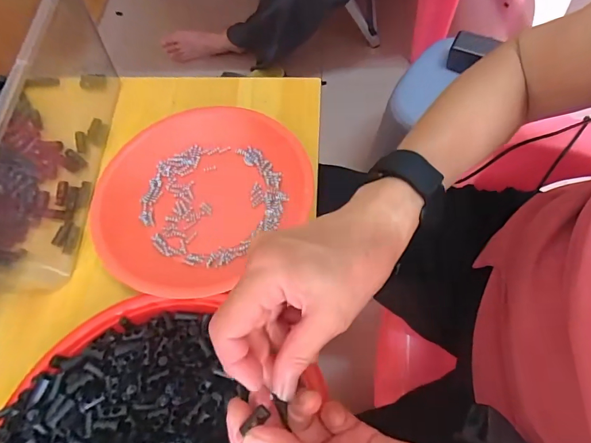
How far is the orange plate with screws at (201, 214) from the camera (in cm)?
38.4
